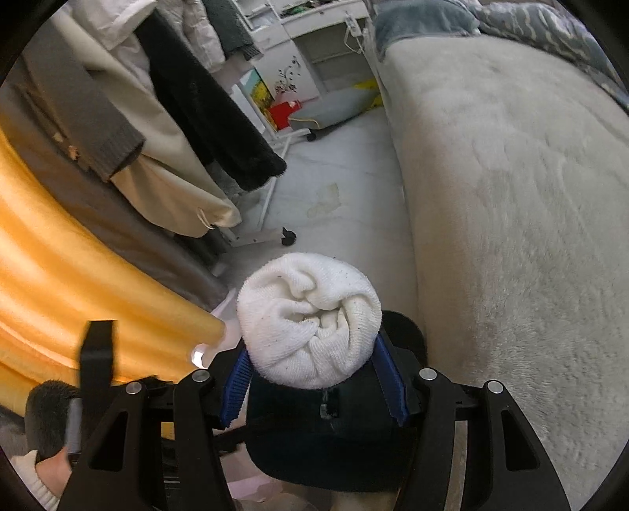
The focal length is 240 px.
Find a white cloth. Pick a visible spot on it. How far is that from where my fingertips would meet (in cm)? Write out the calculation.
Where the fingertips would meet: pixel (315, 330), depth ≈ 12.9 cm
White cloth: pixel (309, 313), depth ≈ 10.1 cm
Ahead = object depth - fingertip depth = 10.1 - 12.9 = -2.8 cm
Right of the fingertips ≈ -0.3 cm
Down from the fingertips ≈ -1.6 cm
Distance = sqrt(ahead^2 + right^2 + down^2) = sqrt((-2.8)^2 + (-0.3)^2 + (-1.6)^2) = 3.2 cm
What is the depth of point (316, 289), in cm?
10.1
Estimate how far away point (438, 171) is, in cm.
20.1
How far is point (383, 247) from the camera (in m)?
0.63
